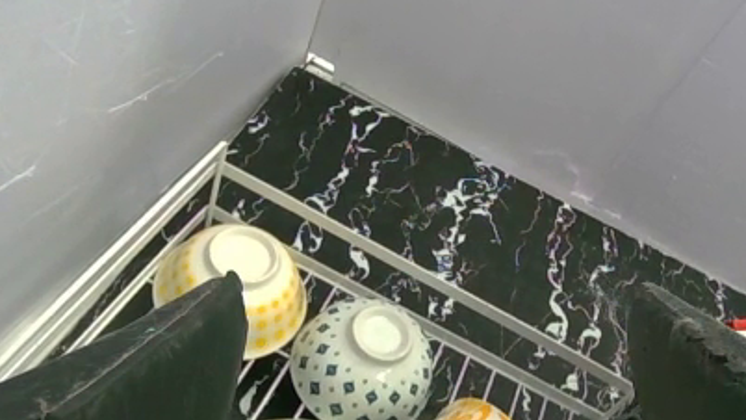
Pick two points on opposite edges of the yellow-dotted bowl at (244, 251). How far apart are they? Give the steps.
Physical size ≈ 10.9 cm
Edge pixels: (177, 249), (301, 320)
Apparent size = √((301 − 177)² + (320 − 249)²) = 143 px
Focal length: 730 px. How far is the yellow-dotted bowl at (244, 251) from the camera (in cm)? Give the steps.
Depth = focal length × physical size / apparent size = 730 × 10.9 / 143 = 55.6 cm
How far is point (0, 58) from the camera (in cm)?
40.6
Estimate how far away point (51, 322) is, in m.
0.526
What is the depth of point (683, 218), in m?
0.896
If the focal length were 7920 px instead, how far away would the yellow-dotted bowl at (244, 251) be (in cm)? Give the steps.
Depth = focal length × physical size / apparent size = 7920 × 10.9 / 143 = 603.7 cm
